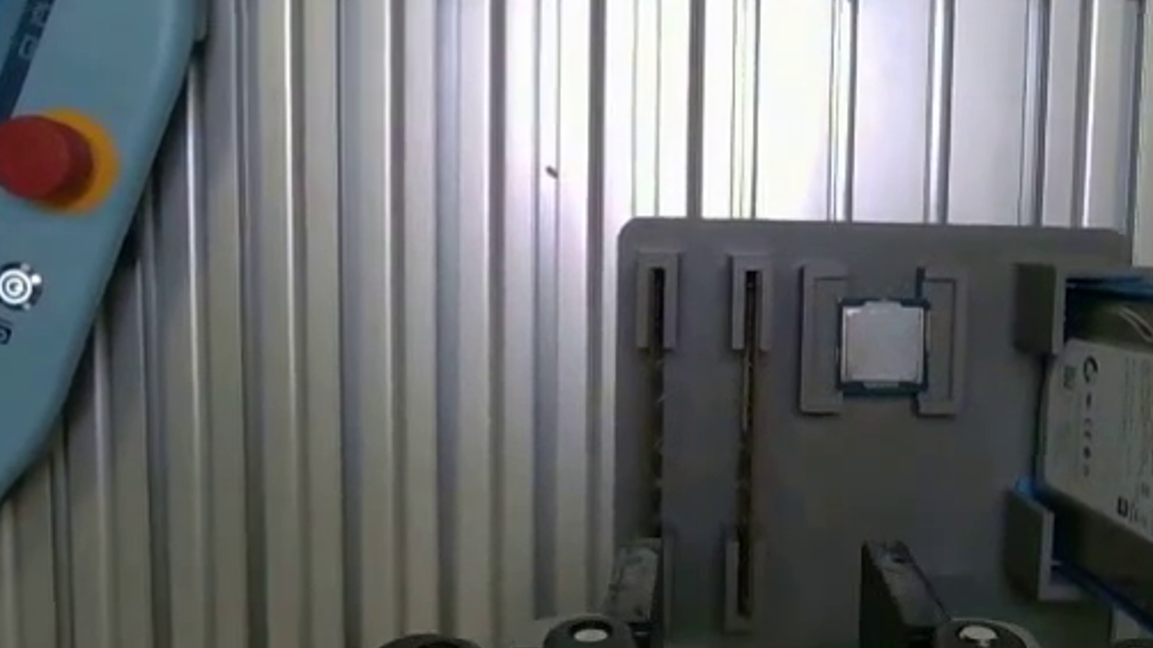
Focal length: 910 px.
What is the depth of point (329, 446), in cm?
37.1
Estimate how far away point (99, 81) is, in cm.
32.6
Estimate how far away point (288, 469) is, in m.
0.370
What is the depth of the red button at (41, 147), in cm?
31.0
